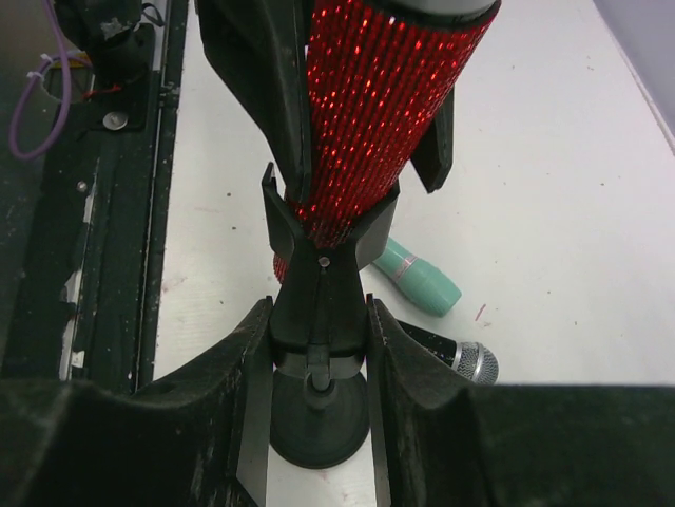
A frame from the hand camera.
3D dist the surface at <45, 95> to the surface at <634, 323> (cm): 79.3
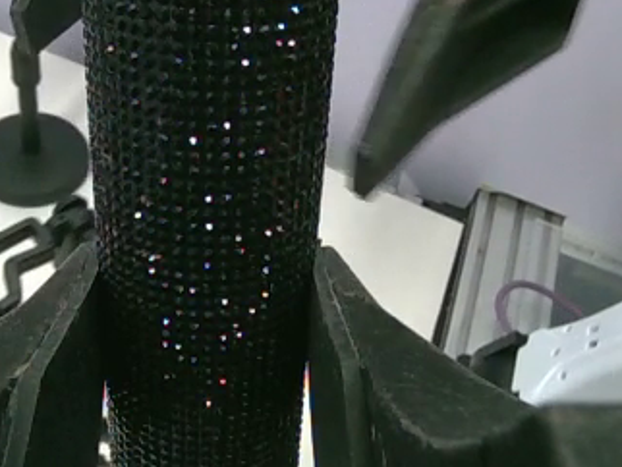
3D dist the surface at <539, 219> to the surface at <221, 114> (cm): 74.6
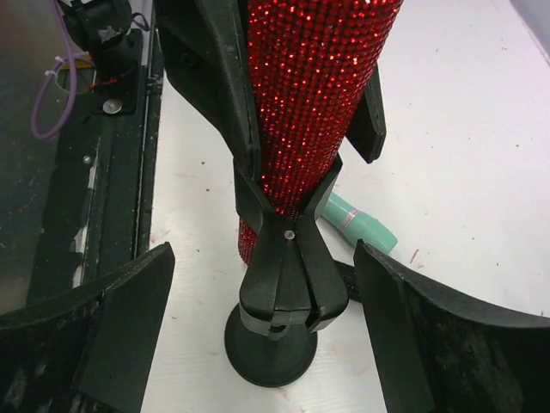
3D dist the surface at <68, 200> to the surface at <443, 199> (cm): 53.8
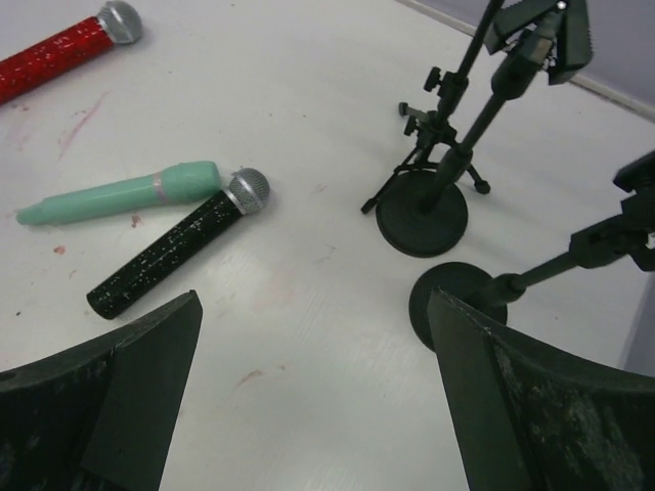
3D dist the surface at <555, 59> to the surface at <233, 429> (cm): 41.8
